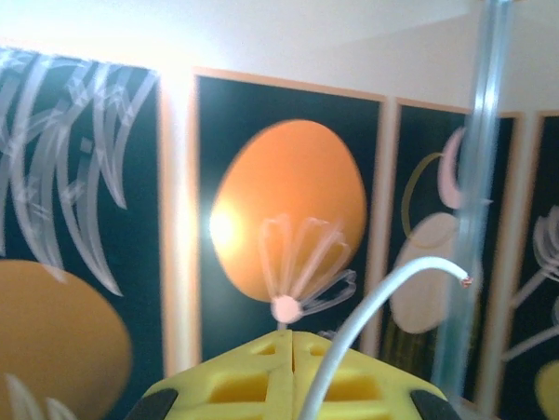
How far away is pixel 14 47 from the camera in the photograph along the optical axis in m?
0.323

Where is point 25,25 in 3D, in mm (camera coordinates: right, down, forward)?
(-223, -162, 325)

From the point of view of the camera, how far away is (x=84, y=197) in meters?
0.371

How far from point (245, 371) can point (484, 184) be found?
783 mm

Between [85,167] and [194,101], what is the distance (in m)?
0.136

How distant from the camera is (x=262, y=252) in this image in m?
0.502

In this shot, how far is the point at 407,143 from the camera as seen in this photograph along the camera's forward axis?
0.634 metres

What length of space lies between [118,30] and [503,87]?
0.676 m

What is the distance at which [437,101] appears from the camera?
66.1cm

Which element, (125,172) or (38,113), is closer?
(38,113)

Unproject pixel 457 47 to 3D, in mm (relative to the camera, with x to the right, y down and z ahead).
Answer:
(324, -297, 666)

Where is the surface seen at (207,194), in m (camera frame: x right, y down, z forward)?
(-0.086, -0.019, 0.444)

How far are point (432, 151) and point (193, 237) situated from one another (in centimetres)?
47.4

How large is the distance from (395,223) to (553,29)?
0.425 metres

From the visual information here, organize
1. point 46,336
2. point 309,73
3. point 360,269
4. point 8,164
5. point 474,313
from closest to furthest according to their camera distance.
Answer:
1. point 8,164
2. point 46,336
3. point 309,73
4. point 360,269
5. point 474,313

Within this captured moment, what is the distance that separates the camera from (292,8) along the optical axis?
0.470 m

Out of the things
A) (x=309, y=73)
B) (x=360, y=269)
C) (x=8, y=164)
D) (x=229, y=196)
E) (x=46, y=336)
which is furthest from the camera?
(x=360, y=269)

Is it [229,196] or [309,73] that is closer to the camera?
[229,196]

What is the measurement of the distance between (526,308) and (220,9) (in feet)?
2.415

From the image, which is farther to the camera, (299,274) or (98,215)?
(299,274)

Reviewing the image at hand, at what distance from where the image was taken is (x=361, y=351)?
659 mm

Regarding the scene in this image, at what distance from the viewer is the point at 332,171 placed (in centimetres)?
54.8

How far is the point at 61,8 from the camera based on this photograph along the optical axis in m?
0.338
